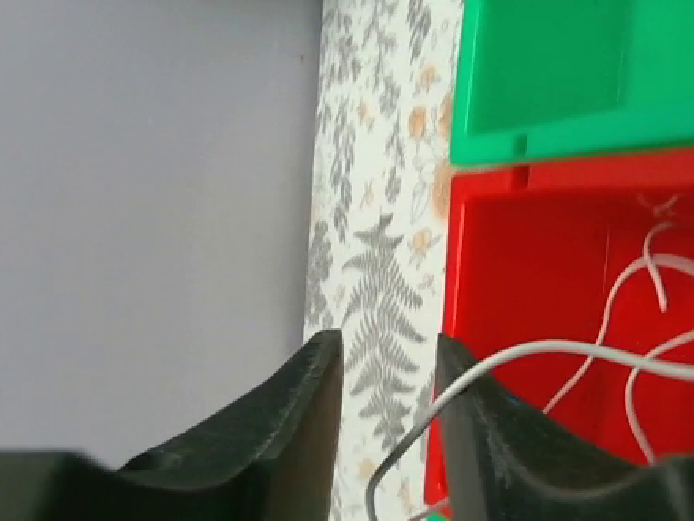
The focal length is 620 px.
1. Depth of the red bin near (533, 253) from the viewer? I need it in millimetres.
It's 225 millimetres away.
2. left shift needed to align gripper with the red bin near (533, 253)? True or false?
False.
